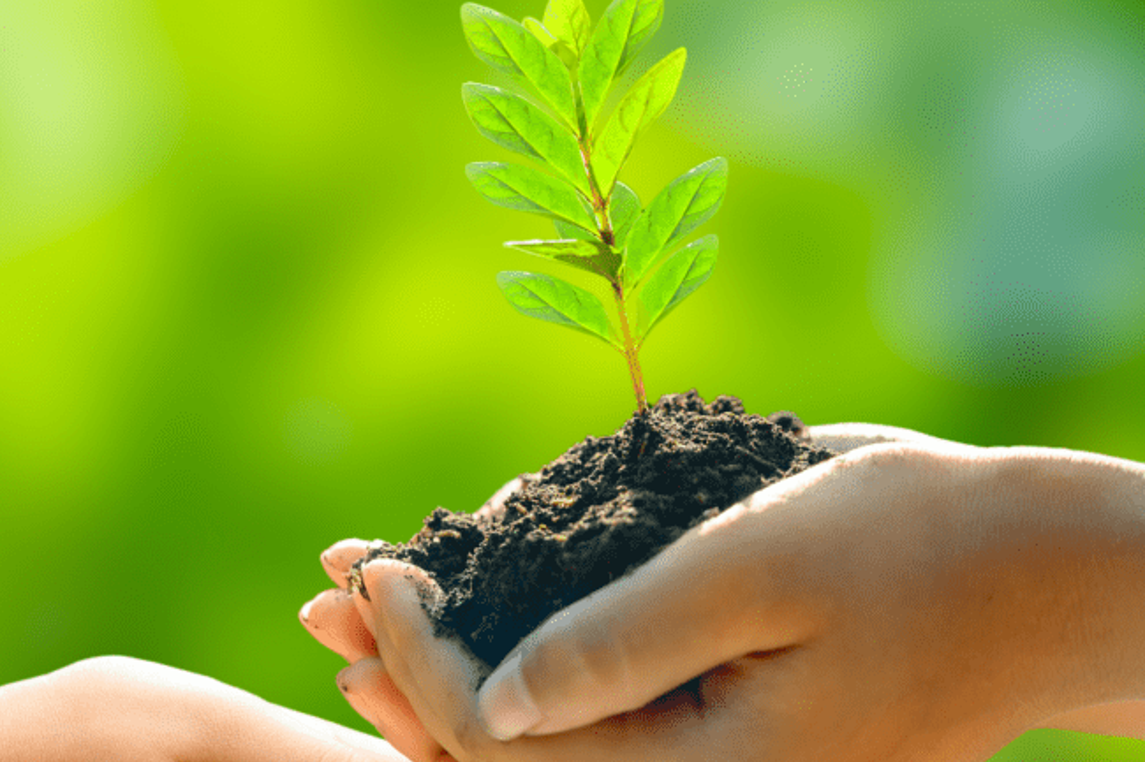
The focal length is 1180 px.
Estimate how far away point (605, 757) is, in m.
0.212
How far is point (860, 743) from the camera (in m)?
0.207
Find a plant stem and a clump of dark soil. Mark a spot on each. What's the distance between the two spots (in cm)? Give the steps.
Plant stem: pixel (619, 289), depth ≈ 25.8 cm
Clump of dark soil: pixel (596, 514), depth ≈ 22.3 cm
Offset across the image ≈ 5.0 cm
Depth offset = 25.8 − 22.3 = 3.5 cm
Distance = √(offset across the image² + depth offset²) = √(5.0² + 3.5²) = 6.1 cm
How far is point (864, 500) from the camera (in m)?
0.204
